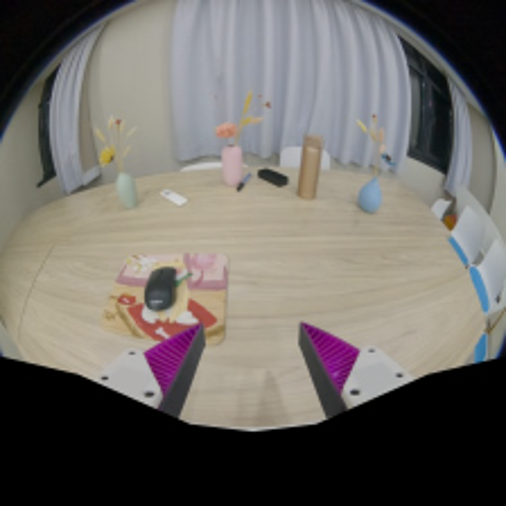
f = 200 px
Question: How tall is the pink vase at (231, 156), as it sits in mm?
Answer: Its top is 143 mm up.

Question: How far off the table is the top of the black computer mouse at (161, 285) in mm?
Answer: It reaches 37 mm.

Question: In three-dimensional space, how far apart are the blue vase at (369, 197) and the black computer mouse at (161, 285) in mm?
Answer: Roughly 628 mm in a straight line.

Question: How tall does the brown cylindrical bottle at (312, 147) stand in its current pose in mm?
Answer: I'd say 201 mm.

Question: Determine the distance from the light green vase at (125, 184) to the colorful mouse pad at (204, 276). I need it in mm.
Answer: approx 438 mm

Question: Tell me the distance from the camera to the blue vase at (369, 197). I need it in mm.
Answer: Approximately 542 mm.

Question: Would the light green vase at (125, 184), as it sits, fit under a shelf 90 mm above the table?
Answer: No

